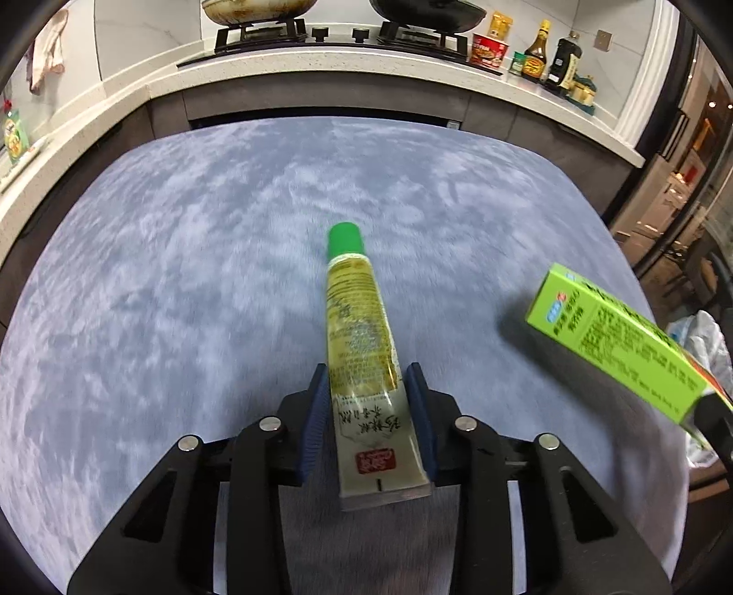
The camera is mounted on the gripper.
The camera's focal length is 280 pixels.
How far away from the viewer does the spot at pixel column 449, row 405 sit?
8.7 cm or so.
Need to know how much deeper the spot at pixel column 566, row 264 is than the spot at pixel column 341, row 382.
The spot at pixel column 566, row 264 is farther by 7.6 cm.
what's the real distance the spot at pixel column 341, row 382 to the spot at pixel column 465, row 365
The distance is about 6.5 cm.
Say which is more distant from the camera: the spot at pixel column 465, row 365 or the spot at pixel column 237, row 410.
The spot at pixel column 465, row 365 is further away.
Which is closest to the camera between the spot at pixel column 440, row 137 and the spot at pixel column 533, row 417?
Pretty sure it's the spot at pixel column 533, row 417.
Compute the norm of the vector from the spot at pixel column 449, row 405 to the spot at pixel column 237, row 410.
Estimated: 9.2 cm.
